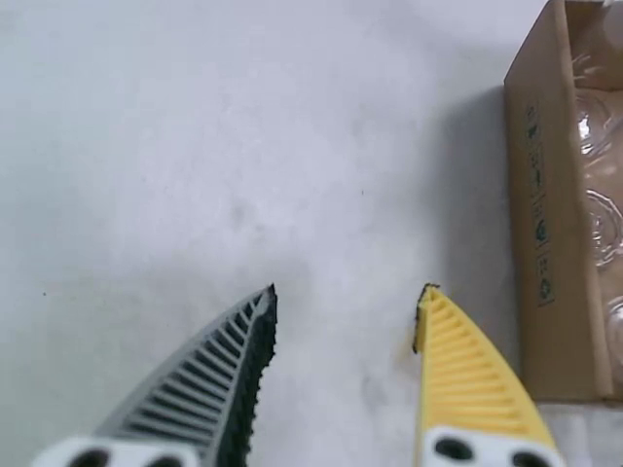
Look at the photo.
**Question:** Who's farther from the camera here, point <442, 229> or the box near <545, 243>?
**Answer:** Point <442, 229>.

**Question:** If you measured from the camera, would point <72, 408> or point <232, 81> be closer?
**Answer:** Point <72, 408>.

**Question:** Is the distance from the camera to point <186, 130> greater than the distance to point <315, 405>?
**Answer:** Yes.

**Question:** I want to know how far the box near <545, 243> is from point <186, 130>.
**Answer:** 17.1 cm.

**Question:** What is the depth value of point <407, 394>?
**Answer:** 17.3 cm.

**Question:** Report the depth value at point <608, 182>.
**Answer:** 19.9 cm.

